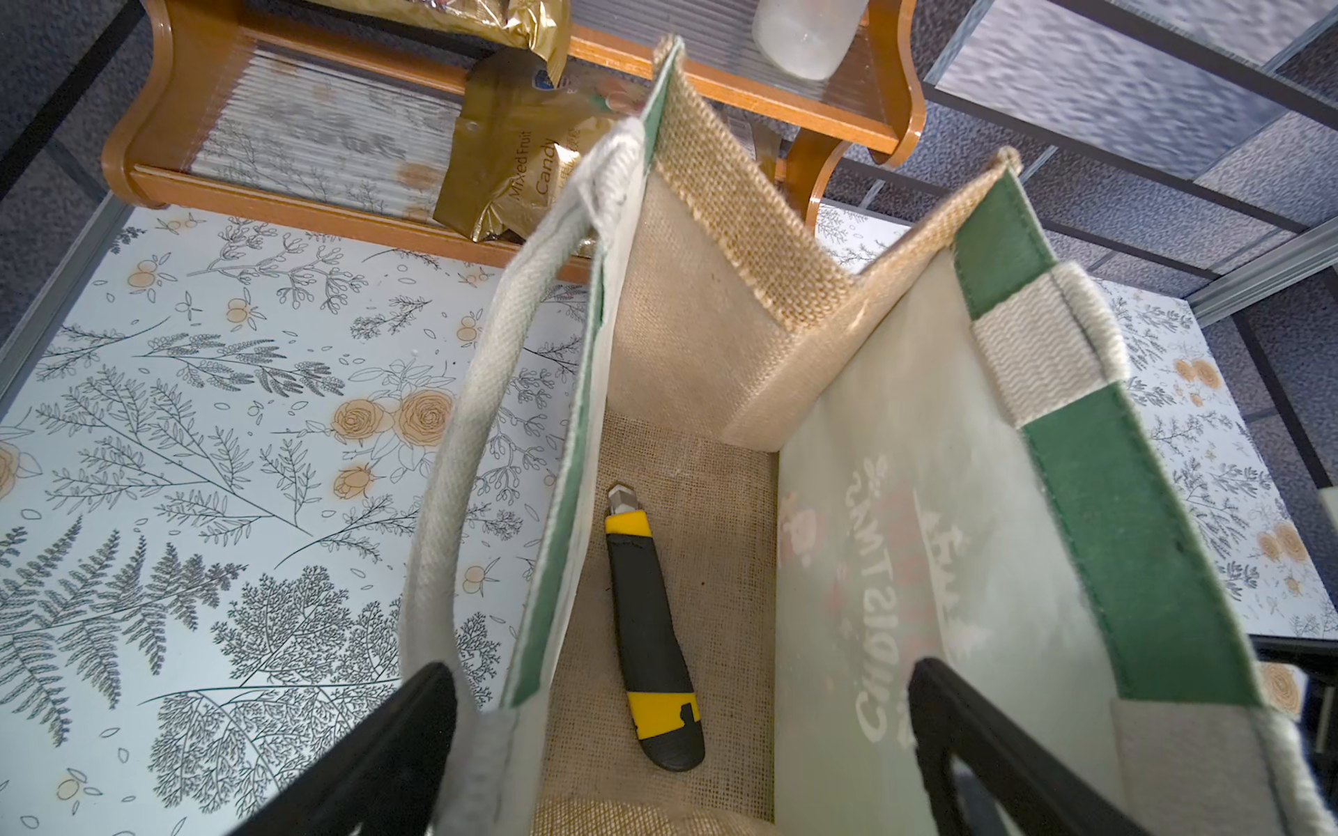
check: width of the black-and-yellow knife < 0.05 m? Yes
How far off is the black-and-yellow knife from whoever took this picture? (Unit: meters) The camera is 0.271 m from the black-and-yellow knife.
